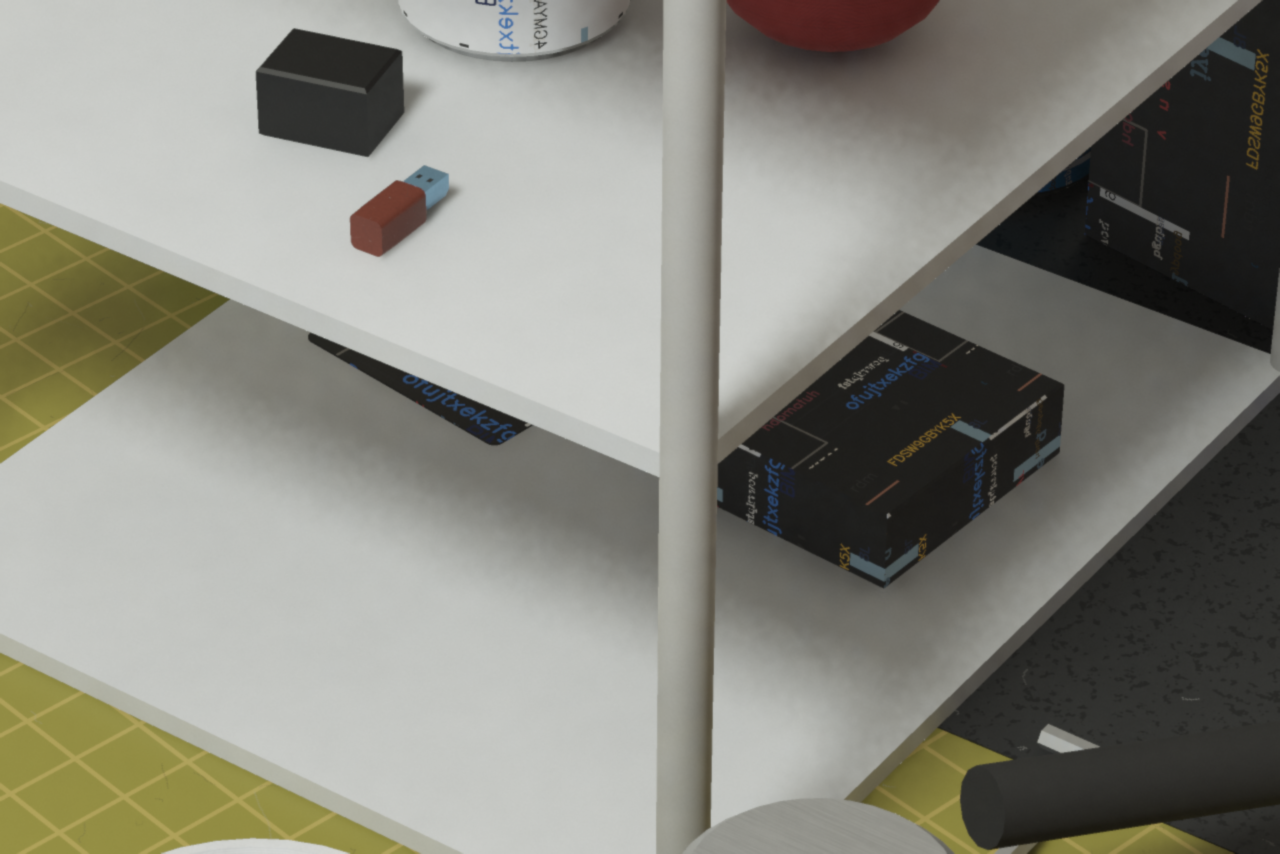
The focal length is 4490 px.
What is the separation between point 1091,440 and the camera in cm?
138.4

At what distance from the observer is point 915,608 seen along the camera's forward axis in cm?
131.4

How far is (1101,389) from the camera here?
140.6 cm

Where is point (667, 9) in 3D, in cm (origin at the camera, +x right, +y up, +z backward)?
(0.6, 9.5, -101.9)

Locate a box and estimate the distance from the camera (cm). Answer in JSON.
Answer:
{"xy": [894, 449], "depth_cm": 133.3}

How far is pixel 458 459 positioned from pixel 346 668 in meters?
0.11

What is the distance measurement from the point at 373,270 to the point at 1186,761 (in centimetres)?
24.7

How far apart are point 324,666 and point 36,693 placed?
83mm

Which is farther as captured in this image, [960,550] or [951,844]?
[960,550]

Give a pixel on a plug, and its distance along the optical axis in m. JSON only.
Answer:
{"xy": [397, 211], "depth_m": 1.170}

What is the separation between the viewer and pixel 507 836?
1.23m

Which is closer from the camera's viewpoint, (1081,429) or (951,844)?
(951,844)

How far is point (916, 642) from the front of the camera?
1.30 m

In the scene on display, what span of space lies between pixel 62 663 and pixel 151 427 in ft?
0.39

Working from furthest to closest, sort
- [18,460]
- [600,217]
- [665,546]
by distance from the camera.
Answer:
[18,460]
[600,217]
[665,546]

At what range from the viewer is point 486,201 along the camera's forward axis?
119.4 centimetres

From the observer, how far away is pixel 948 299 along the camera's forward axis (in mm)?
1447

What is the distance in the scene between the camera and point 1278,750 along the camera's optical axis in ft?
3.88

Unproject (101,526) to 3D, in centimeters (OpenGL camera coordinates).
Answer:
(-16.1, -3.0, -134.5)
